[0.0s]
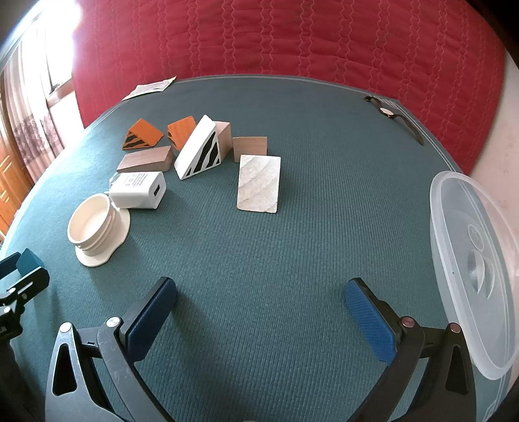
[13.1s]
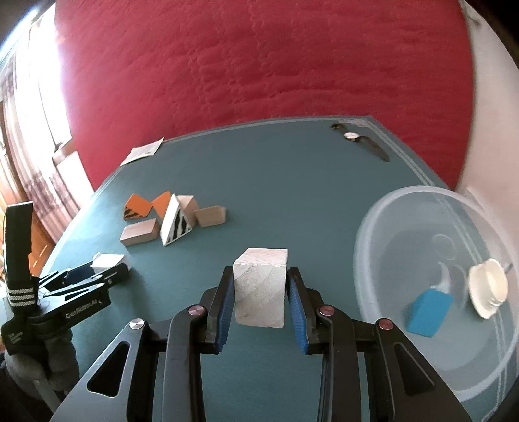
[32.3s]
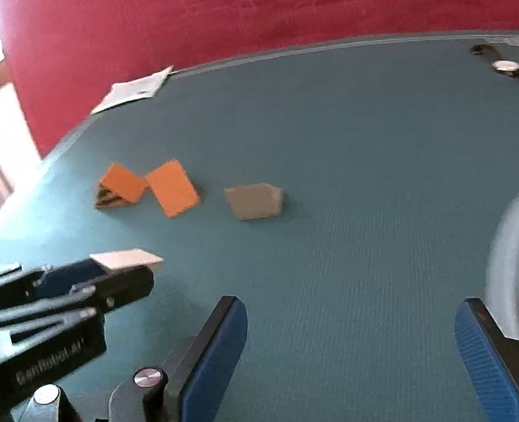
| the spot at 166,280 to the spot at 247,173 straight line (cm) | 11.4 |
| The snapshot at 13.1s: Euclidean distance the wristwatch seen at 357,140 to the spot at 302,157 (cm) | 13.2 |
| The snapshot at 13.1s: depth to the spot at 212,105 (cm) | 50.1 |
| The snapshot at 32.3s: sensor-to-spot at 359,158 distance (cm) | 28.0 |
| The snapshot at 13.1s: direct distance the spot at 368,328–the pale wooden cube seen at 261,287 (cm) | 6.2 |
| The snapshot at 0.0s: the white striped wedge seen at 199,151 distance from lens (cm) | 15.7 |
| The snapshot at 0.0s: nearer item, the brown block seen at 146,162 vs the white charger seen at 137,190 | white charger |
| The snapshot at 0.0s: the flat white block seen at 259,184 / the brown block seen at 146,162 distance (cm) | 11.6 |
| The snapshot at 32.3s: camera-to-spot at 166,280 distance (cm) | 24.2 |
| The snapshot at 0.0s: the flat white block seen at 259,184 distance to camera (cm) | 14.3 |
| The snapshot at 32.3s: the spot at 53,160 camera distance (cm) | 51.1 |
